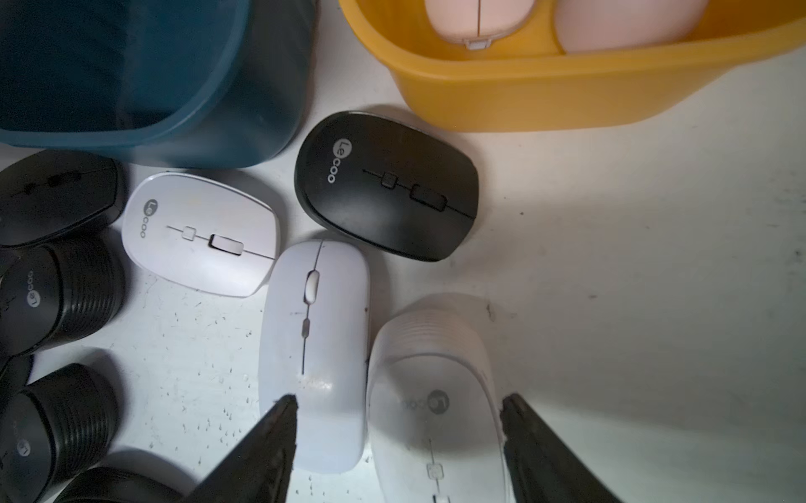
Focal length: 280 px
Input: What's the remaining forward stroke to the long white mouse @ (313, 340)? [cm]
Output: Close to 3.9 centimetres.
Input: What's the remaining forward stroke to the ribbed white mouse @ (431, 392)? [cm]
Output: Close to 1.7 centimetres.
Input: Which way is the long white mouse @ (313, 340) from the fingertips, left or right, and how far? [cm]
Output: From here, 4.2 centimetres left.
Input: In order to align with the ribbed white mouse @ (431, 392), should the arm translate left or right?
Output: The answer is right.
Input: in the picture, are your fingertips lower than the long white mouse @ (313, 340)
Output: Yes.
